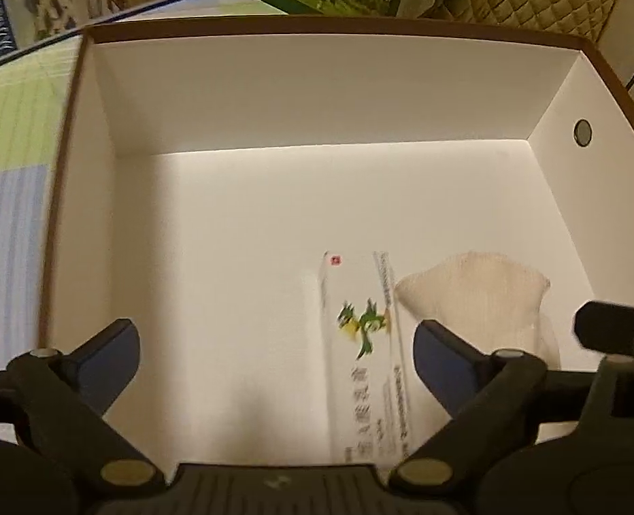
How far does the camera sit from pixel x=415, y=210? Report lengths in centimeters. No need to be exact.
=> 36 centimeters
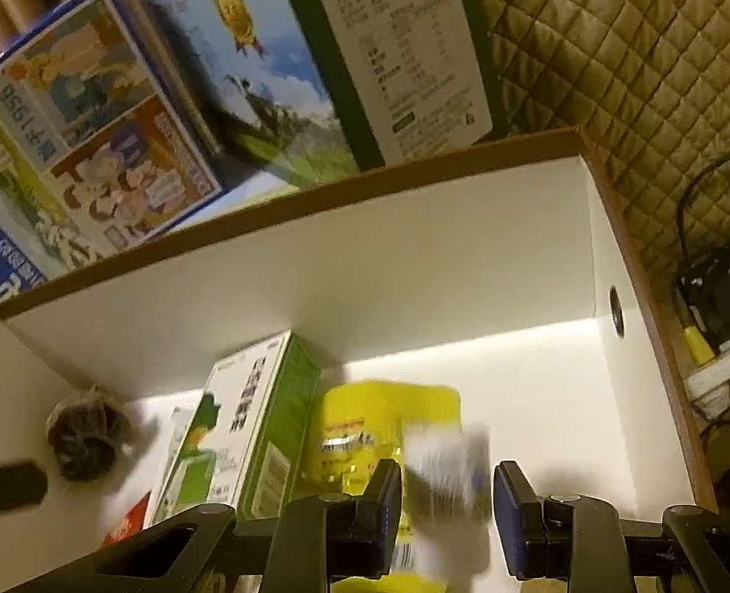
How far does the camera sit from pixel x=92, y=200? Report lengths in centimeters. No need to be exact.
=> 43 centimeters
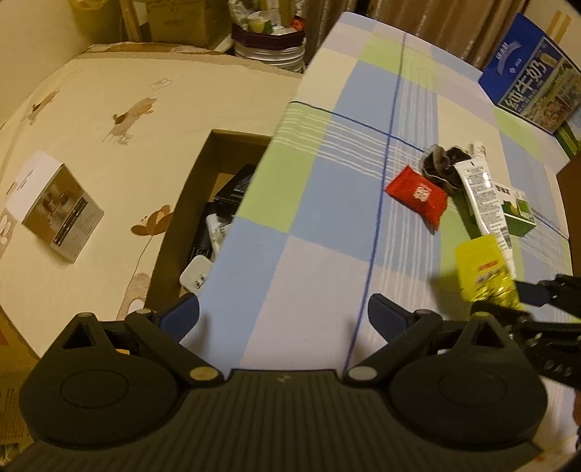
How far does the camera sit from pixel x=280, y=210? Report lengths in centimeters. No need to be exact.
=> 24 centimeters
